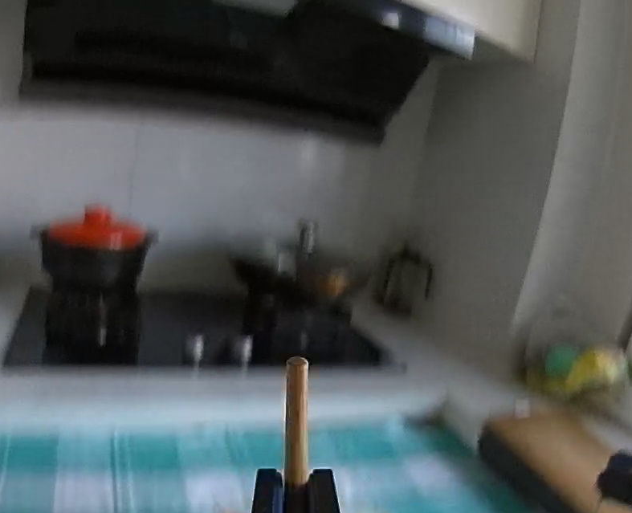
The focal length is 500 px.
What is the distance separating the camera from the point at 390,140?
4.488ft

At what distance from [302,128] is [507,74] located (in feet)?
1.724

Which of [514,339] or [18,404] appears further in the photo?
[514,339]

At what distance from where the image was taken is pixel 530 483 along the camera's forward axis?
659mm

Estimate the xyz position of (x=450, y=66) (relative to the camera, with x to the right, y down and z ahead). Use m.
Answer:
(0.379, -0.557, 1.316)

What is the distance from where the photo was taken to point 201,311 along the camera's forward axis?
1.050m

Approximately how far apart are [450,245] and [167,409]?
2.810ft

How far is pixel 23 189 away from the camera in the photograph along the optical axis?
1.010m

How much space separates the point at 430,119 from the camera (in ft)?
4.553

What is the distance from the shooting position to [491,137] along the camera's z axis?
3.800 ft

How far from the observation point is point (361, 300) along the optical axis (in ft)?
4.585

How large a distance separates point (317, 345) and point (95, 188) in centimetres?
63.3

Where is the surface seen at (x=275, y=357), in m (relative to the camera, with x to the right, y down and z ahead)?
(-0.075, 0.185, 0.898)

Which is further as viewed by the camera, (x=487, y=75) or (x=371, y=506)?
(x=487, y=75)

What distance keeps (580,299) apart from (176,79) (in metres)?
1.044

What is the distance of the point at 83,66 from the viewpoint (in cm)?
90.3

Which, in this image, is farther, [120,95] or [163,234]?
[163,234]
